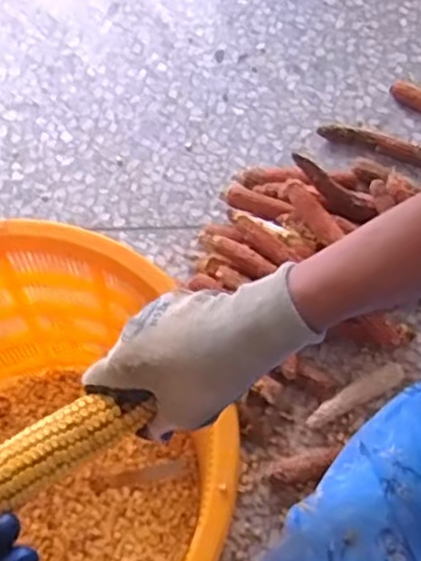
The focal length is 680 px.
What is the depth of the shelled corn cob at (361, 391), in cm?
94.1
